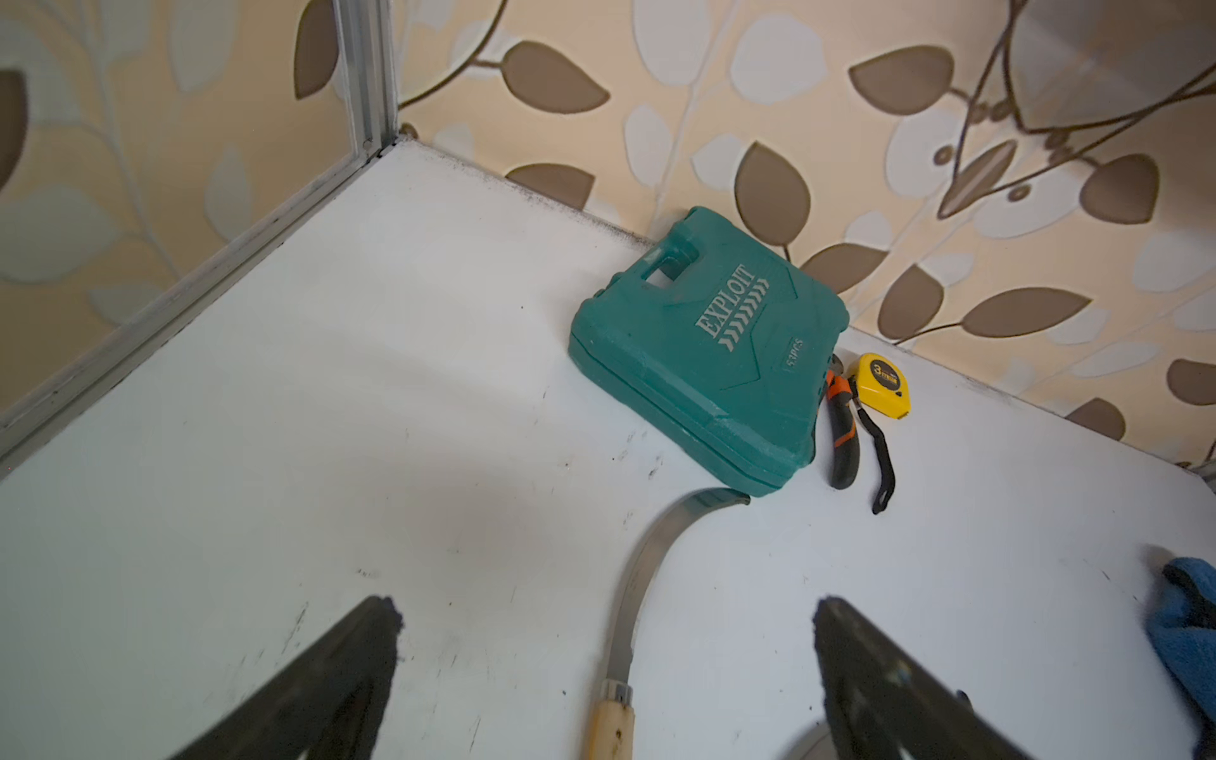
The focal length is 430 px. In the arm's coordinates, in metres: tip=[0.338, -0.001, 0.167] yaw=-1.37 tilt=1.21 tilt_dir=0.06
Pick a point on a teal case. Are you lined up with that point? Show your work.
Teal case: pixel (707, 349)
Going straight down, the gripper lands at: (500, 704)
Offset right in the image ≈ 0.113 m
Offset up in the image ≈ 0.201 m
Image right, in the arm's axes = (cos(yaw), sin(yaw)) = (cos(-1.37), sin(-1.37)) = (0.199, -0.980)
Image up, in the arm's axes = (-sin(yaw), cos(yaw)) = (0.980, 0.199)
Move = offset right × image right + offset up × image up = 0.113 × (0.199, -0.980) + 0.201 × (0.980, 0.199) = (0.219, -0.071) m
Goal = tip + move = (0.338, -0.001) + (0.219, -0.071) = (0.557, -0.072) m
Length of the move = √(0.219² + (-0.071)²) = 0.230 m
Lined up (within 0.02 m)? 0.230 ≥ 0.02, so no
